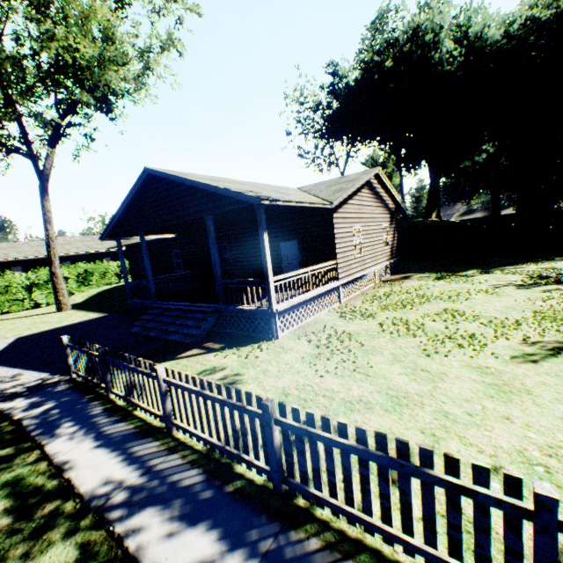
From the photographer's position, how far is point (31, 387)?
7.85 meters

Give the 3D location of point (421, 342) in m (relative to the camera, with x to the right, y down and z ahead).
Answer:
(3.88, 1.69, 7.79)

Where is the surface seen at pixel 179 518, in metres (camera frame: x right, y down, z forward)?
(-1.21, 2.83, 3.36)

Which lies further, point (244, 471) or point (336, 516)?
point (244, 471)

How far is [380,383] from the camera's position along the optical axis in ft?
19.5

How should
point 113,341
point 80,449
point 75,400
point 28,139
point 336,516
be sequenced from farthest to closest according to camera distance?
point 28,139, point 113,341, point 75,400, point 80,449, point 336,516

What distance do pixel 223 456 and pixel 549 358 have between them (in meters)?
7.09

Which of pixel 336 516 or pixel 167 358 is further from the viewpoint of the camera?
pixel 167 358

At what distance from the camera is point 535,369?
229 inches

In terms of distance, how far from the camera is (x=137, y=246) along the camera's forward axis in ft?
77.5

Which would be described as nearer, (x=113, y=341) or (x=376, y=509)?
(x=376, y=509)

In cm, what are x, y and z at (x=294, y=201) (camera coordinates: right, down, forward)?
(42, -262, 925)

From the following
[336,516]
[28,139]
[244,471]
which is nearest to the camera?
[336,516]

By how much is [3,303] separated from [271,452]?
97.8 ft

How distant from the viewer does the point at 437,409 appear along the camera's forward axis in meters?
4.92

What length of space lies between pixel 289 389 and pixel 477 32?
38.5 meters

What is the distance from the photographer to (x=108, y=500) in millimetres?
3725

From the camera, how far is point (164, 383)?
4.98 m

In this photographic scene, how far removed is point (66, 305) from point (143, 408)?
2060cm

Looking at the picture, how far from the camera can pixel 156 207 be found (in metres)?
12.2

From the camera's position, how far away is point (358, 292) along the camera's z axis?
49.8 ft

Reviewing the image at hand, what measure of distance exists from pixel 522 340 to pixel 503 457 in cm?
472

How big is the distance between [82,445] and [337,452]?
4406 mm
